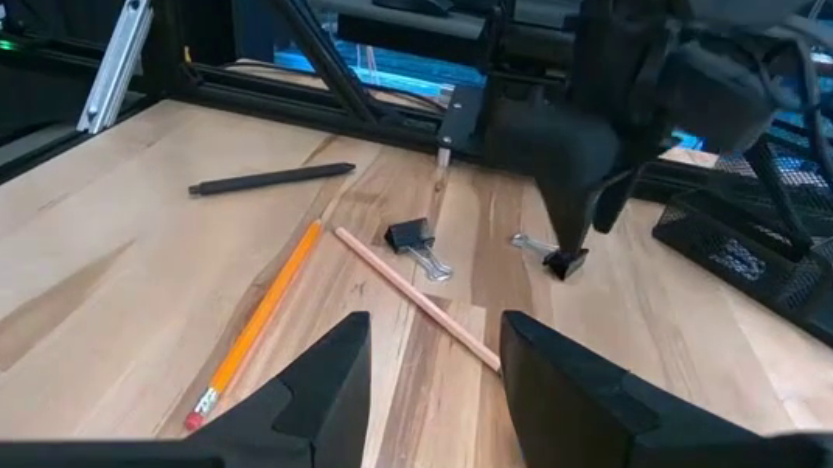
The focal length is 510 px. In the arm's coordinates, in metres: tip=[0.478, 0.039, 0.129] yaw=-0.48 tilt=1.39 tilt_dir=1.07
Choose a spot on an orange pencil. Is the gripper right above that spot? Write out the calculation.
Orange pencil: at (266, 307)
Where the gripper would land: below the picture
Gap right in the picture ≈ -0.070 m
Gap up in the picture ≈ 0.148 m
Picture right, in the arm's axes = (cos(yaw), sin(yaw)) = (cos(-0.48), sin(-0.48)) = (0.887, -0.462)
Picture up, in the arm's axes = (-sin(yaw), cos(yaw)) = (0.462, 0.887)
Move = gap right · picture right + gap up · picture up = -0.070 · (0.887, -0.462) + 0.148 · (0.462, 0.887) = (0.006, 0.164) m
Goal = tip + move = (0.478, 0.039) + (0.006, 0.164) = (0.484, 0.203) m
Distance to move = √(0.006² + 0.164²) = 0.164 m
Lined up (within 0.02 m)? 0.164 ≥ 0.02, so no
